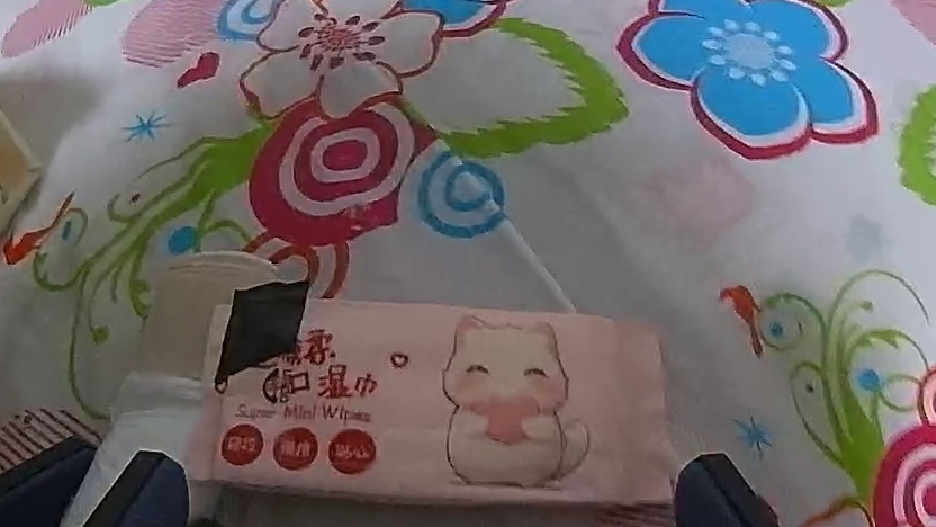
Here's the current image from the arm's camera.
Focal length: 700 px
* **max dimension of the pink packet:** 9.0 centimeters
* **the cat drawing_width:** 2.2 centimeters
* **camera-to-cat drawing distance:** 13.0 centimeters
